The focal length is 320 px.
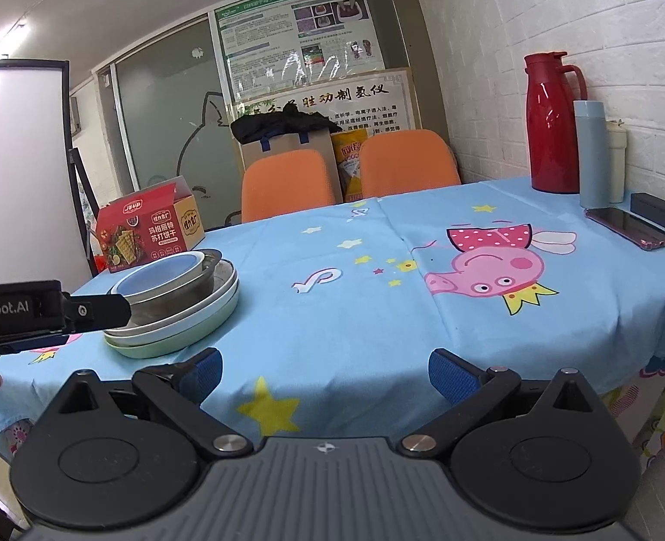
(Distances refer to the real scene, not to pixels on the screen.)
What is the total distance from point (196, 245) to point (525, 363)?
0.681 metres

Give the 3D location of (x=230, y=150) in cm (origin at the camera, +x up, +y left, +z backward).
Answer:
(64.7, 54.9, -161.3)

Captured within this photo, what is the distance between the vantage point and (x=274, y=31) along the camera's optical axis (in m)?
1.322

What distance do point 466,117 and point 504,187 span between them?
742 millimetres

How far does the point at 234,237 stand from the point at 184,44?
1.515 metres

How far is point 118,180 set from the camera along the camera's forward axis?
168.8 cm

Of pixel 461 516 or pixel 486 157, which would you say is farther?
pixel 486 157

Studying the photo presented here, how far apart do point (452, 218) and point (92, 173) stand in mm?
2237

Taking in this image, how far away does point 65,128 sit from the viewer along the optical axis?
0.653 metres

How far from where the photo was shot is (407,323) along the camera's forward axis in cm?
26.4

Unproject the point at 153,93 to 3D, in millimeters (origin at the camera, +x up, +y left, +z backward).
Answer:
(1039, 1047, -1481)

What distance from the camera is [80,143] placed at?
5.242 ft

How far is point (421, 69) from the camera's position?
4.464 feet

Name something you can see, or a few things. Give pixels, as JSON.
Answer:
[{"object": "blue bowl", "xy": [159, 280]}]

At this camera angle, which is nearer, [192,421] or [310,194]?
[192,421]

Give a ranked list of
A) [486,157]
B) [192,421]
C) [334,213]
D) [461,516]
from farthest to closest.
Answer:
[486,157] → [334,213] → [192,421] → [461,516]

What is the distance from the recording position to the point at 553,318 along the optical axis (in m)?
0.217

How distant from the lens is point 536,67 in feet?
1.528
